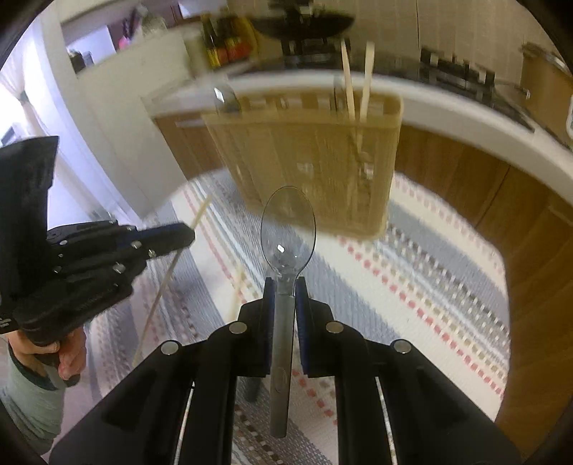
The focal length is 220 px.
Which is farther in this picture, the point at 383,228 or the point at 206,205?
the point at 206,205

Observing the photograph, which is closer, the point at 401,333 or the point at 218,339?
the point at 218,339

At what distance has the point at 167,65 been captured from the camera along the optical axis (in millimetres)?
545

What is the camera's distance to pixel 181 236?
6.28 inches

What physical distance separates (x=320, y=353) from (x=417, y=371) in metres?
0.036

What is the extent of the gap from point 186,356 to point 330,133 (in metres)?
0.161

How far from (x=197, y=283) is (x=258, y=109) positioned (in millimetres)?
222

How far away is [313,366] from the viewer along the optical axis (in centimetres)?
6.6

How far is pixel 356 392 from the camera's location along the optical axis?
0.048 metres

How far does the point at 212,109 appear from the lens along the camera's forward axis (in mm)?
462

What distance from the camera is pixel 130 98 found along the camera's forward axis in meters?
0.495

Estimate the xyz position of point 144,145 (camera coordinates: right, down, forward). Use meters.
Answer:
(-0.502, -0.309, 0.624)

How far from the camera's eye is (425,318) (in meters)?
0.169

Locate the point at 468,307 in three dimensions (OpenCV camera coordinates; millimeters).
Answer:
(188, 77, 159)

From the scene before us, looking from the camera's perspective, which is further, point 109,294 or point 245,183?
point 245,183

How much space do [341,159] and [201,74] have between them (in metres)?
0.751

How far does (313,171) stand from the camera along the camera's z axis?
188 millimetres

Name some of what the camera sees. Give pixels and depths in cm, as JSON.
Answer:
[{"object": "striped desk", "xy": [412, 287], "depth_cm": 19.2}]
